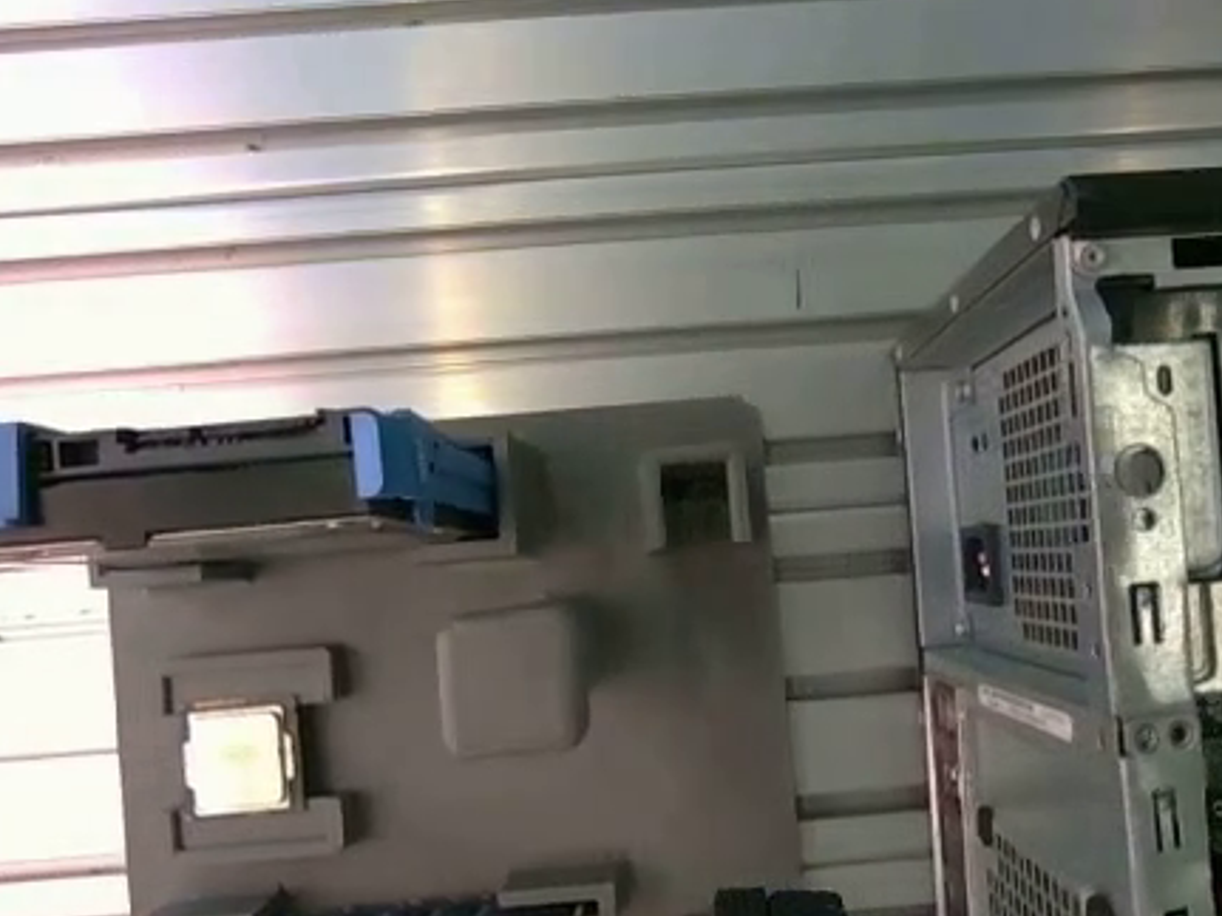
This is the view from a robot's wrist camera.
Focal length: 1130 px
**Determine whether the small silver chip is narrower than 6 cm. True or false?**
True

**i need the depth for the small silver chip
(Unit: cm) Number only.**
35.2

